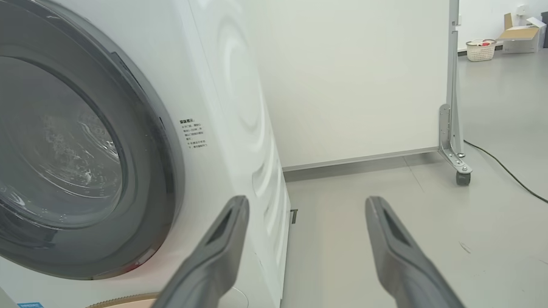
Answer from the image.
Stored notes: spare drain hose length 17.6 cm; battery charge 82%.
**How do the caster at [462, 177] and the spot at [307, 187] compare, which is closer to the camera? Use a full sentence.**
Looking at the caster at [462, 177] and the spot at [307, 187], what sits nearer the lens is the caster at [462, 177].

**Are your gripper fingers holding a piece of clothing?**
No, there is nothing between my gripper fingers.

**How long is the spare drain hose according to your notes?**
The spare drain hose is 17.6 cm long.

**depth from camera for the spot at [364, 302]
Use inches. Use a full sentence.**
The depth of the spot at [364, 302] is 24.3 inches.

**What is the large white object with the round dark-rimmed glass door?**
It looks like a front-loading washing machine or dryer.

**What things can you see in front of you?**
I can see a white front-loading machine, a white panel on a wheeled stand, a dark cable on the floor, a basket, a cardboard box and my two gripper fingers.

